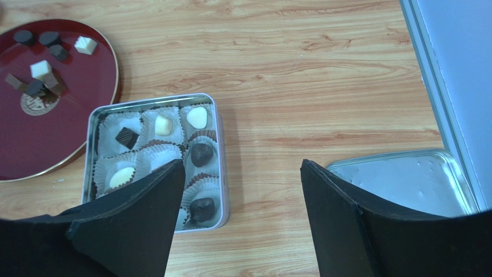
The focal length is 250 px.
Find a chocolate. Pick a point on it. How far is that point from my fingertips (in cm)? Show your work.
Where the fingertips would meet: pixel (241, 166), depth: about 14.9 cm
Chocolate: pixel (202, 151), depth: about 35.4 cm
Ahead = object depth - fingertip depth = 35.4 - 14.9 = 20.5 cm
Right of the fingertips: about -5.7 cm
Down from the fingertips: about 0.2 cm
Distance = sqrt(ahead^2 + right^2 + down^2) = sqrt(20.5^2 + (-5.7)^2 + 0.2^2) = 21.3 cm
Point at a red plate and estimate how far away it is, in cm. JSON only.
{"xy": [43, 127], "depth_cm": 41.0}
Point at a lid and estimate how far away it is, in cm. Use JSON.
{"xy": [416, 178], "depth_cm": 34.5}
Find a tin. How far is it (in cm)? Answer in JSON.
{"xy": [183, 100], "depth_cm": 36.5}
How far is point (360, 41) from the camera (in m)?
0.422
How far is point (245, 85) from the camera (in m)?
0.411
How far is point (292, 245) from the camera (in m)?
0.330
